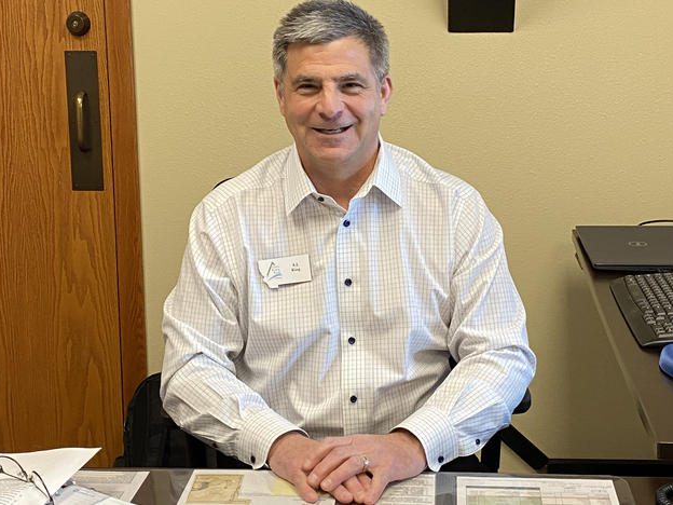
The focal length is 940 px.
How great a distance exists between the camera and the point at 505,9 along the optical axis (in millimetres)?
2362

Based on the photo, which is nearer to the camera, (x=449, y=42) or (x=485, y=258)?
(x=485, y=258)

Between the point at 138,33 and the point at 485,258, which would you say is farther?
the point at 138,33

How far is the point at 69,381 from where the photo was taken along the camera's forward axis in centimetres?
272

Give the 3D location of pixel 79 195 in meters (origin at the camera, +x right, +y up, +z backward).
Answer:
(-0.71, 0.16, -2.60)

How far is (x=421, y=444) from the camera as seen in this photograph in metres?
1.54

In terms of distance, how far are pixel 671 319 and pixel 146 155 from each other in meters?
1.46

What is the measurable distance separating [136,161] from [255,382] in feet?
3.14

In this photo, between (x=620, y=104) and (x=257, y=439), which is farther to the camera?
(x=620, y=104)

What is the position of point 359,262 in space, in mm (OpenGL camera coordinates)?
(45, -20, -1815)

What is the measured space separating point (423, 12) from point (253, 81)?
48cm

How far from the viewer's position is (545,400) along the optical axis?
8.70 ft

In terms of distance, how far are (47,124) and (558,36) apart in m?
1.38

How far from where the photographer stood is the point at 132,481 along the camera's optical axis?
51.7 inches

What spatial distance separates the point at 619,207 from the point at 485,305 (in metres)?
0.88

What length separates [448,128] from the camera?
8.11 feet

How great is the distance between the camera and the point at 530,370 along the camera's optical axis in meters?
1.76

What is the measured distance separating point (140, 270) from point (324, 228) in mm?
962

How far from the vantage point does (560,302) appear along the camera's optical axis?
258cm

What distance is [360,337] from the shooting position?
1.81 meters

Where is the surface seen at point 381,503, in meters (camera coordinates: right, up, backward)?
(0.06, -0.34, -1.29)
